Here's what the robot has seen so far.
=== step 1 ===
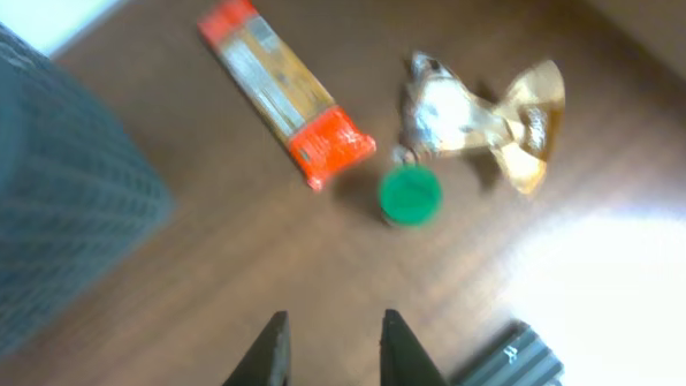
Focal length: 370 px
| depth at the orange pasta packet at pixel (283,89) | 0.498 m |
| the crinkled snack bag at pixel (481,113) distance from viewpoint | 0.447 m |
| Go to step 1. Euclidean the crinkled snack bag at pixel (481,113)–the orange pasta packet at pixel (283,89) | 0.254 m |
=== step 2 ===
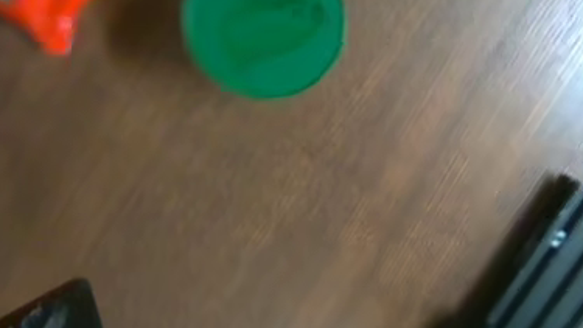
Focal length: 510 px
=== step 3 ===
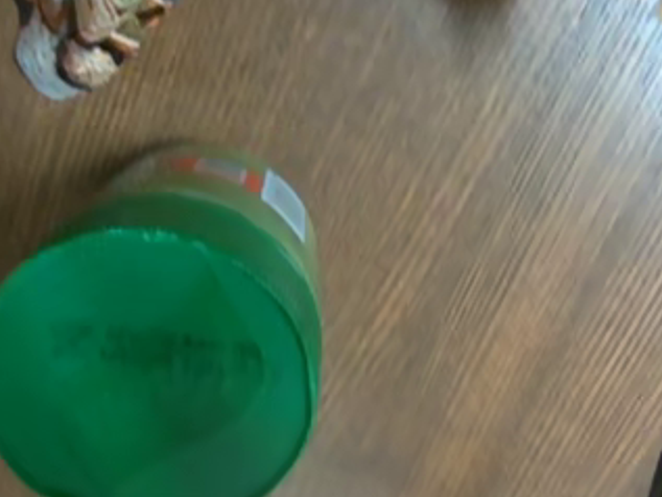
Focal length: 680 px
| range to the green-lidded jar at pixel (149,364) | 0.126 m |
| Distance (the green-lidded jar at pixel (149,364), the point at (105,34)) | 0.083 m |
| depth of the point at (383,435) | 0.230 m |
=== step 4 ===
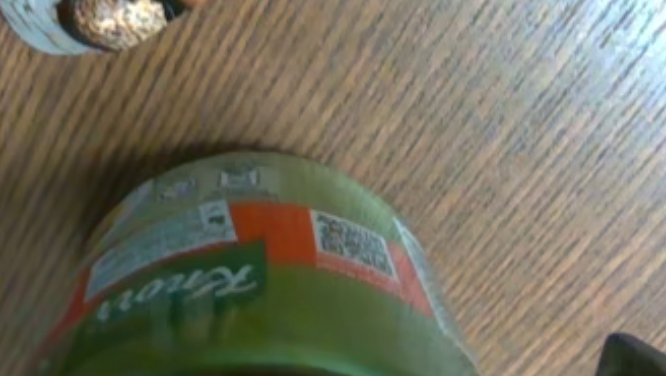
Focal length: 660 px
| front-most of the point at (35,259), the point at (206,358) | The point at (206,358) |
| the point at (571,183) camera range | 0.128 m |
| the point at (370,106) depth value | 0.117 m |
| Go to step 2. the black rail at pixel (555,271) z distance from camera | 0.291 m |
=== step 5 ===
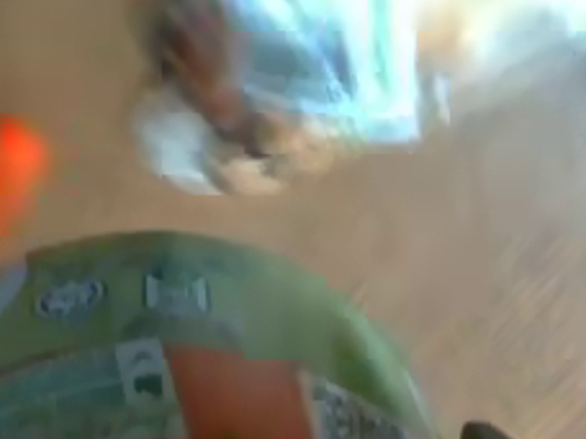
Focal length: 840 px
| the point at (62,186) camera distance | 0.185 m |
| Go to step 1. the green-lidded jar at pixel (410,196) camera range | 0.398 m |
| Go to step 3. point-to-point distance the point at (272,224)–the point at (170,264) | 0.033 m |
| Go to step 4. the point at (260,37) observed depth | 0.110 m |
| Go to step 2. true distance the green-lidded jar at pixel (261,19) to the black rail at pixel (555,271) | 0.228 m |
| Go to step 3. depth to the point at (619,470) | 0.238 m |
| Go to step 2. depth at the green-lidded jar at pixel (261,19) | 0.205 m |
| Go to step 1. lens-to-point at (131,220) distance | 0.460 m |
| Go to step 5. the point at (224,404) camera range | 0.065 m |
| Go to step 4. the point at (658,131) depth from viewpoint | 0.126 m |
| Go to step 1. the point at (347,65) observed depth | 0.526 m |
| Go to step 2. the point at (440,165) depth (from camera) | 0.299 m |
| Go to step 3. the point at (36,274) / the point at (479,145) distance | 0.129 m |
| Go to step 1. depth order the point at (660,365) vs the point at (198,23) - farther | The point at (198,23) |
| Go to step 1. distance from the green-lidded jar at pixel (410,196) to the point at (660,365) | 0.340 m |
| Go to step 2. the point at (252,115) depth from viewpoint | 0.299 m |
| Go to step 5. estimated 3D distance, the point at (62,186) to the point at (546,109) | 0.107 m |
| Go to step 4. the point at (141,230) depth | 0.092 m |
